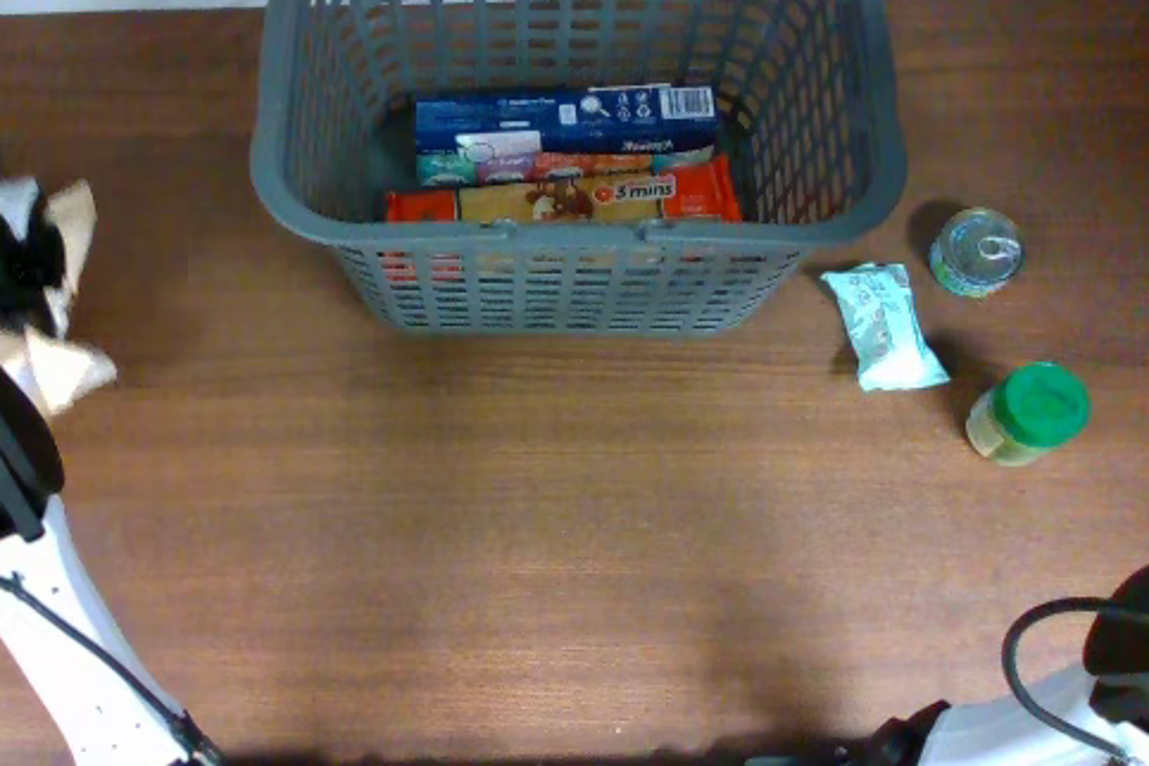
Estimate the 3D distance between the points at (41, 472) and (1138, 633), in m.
0.539
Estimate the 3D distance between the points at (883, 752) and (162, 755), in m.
0.458
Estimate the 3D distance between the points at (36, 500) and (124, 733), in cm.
16.2
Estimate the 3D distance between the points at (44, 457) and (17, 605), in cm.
8.6
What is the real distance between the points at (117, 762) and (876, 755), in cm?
48.2
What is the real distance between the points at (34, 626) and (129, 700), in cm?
7.8
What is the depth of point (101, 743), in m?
0.649
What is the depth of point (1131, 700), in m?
0.486
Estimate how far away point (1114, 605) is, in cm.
51.9
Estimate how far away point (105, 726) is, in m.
0.646
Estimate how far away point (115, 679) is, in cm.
64.2
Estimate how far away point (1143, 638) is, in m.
0.471
